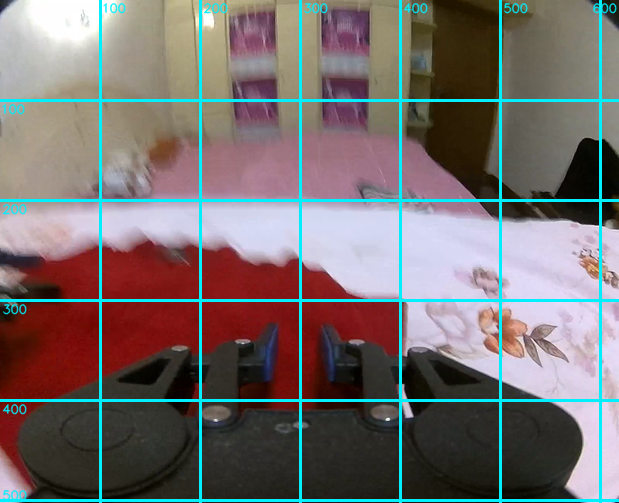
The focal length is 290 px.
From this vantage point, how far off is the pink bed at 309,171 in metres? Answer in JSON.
{"value_m": 1.21}
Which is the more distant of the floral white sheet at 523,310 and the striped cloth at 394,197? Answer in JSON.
{"value": "striped cloth"}
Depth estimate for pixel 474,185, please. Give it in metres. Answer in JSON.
{"value_m": 2.76}
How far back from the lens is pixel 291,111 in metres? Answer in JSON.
{"value_m": 2.28}
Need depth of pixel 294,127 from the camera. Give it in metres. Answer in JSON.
{"value_m": 2.37}
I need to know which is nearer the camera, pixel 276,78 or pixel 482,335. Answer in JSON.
{"value": "pixel 482,335"}
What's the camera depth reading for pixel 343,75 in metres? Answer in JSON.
{"value_m": 2.05}
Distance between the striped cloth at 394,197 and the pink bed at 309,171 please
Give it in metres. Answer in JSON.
{"value_m": 0.42}
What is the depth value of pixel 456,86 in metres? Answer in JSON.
{"value_m": 2.35}
